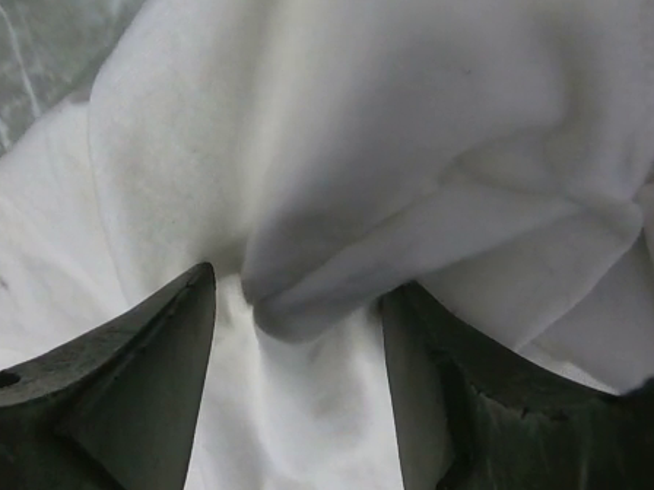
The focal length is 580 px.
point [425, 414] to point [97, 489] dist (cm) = 5
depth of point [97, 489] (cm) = 7
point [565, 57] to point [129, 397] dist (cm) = 10
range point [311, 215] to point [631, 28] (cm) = 8
